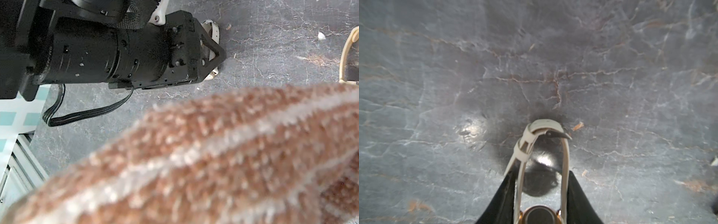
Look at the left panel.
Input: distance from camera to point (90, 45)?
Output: About 219mm
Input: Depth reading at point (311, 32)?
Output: About 279mm
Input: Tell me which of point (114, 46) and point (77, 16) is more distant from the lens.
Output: Point (114, 46)
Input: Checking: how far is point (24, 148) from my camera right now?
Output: About 695mm
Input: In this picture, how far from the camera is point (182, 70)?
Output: About 269mm
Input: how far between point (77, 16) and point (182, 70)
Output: About 104mm
